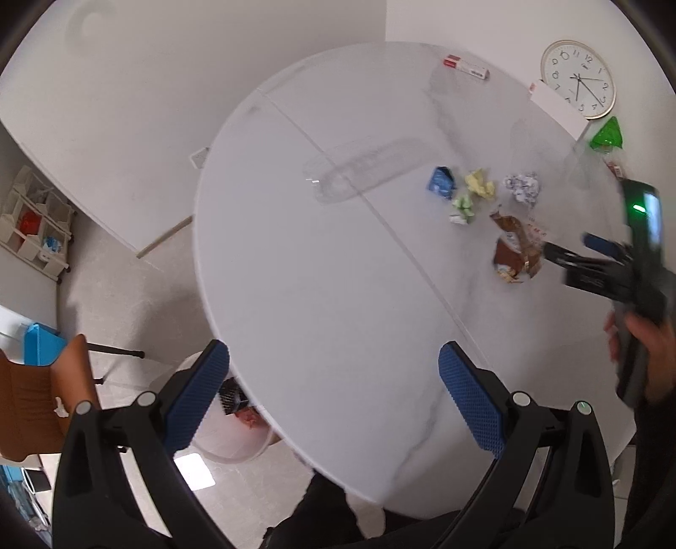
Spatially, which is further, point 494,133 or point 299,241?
point 494,133

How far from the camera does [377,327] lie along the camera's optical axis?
0.893ft

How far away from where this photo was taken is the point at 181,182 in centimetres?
103.5

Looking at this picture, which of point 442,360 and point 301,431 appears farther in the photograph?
point 301,431

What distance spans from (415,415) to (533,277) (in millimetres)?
243

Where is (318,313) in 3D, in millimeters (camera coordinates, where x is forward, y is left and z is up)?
(281, 17, -41)

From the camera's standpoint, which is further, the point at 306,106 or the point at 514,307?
the point at 306,106

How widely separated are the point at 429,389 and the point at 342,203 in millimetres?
251

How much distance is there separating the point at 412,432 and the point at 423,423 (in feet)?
0.05

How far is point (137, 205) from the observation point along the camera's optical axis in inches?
37.68

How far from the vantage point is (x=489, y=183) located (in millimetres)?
325

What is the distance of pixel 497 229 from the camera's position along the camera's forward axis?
310mm

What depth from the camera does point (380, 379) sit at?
25.2 cm

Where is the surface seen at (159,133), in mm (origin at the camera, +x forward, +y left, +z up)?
(760, 711, 581)

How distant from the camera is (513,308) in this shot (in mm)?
268

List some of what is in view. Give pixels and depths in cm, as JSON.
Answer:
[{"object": "round white marble tabletop", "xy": [321, 270], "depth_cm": 30.0}]

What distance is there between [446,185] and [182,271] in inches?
49.16

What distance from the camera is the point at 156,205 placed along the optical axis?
1043 mm
